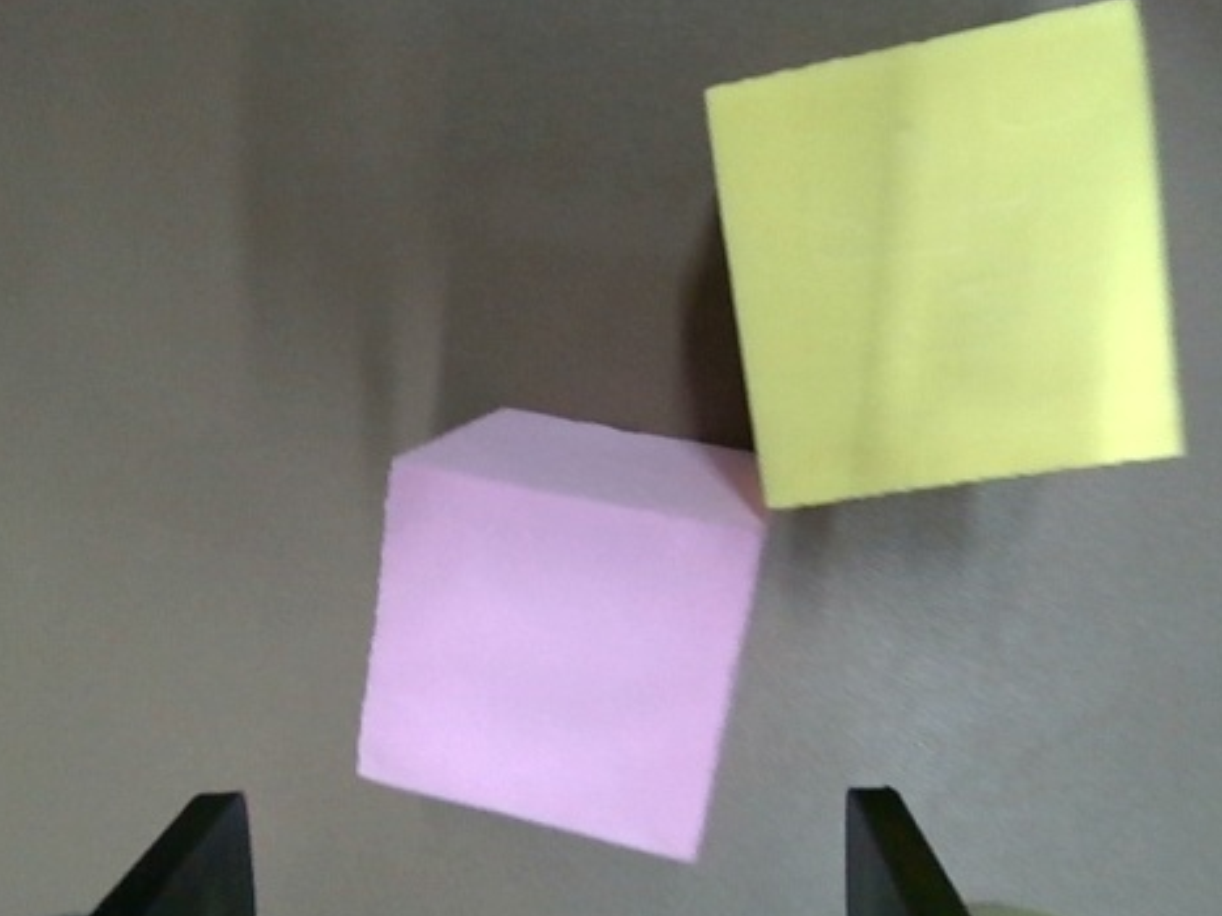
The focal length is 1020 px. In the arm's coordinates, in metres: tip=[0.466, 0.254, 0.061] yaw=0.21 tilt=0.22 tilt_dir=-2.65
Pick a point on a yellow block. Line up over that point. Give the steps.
Yellow block: pixel (945, 257)
Spot straight below the gripper: (557, 795)
Offset right in the image ≈ 0.057 m
Offset up in the image ≈ 0.087 m
Image right, in the arm's axes = (cos(yaw), sin(yaw)) = (cos(0.21), sin(0.21)) = (0.978, 0.208)
Image up, in the arm's axes = (-sin(yaw), cos(yaw)) = (-0.208, 0.978)
Move = offset right × image right + offset up × image up = 0.057 × (0.978, 0.208) + 0.087 × (-0.208, 0.978) = (0.038, 0.097) m
Goal = tip + move = (0.466, 0.254) + (0.038, 0.097) = (0.504, 0.351) m
Distance to move = √(0.038² + 0.097²) = 0.104 m
Lined up already (within 0.02 m)? 0.104 ≥ 0.02, so no
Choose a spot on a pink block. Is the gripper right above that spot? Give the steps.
Pink block: pixel (553, 632)
Spot straight below the gripper: (557, 795)
Offset right in the image ≈ 0.000 m
Offset up in the image ≈ 0.029 m
Image right, in the arm's axes = (cos(yaw), sin(yaw)) = (cos(0.21), sin(0.21)) = (0.978, 0.208)
Image up, in the arm's axes = (-sin(yaw), cos(yaw)) = (-0.208, 0.978)
Move = offset right × image right + offset up × image up = 0.000 × (0.978, 0.208) + 0.029 × (-0.208, 0.978) = (-0.006, 0.028) m
Goal = tip + move = (0.466, 0.254) + (-0.006, 0.028) = (0.460, 0.282) m
Distance to move = √((-0.006)² + 0.028²) = 0.029 m
Lined up (within 0.02 m)? 0.029 ≥ 0.02, so no
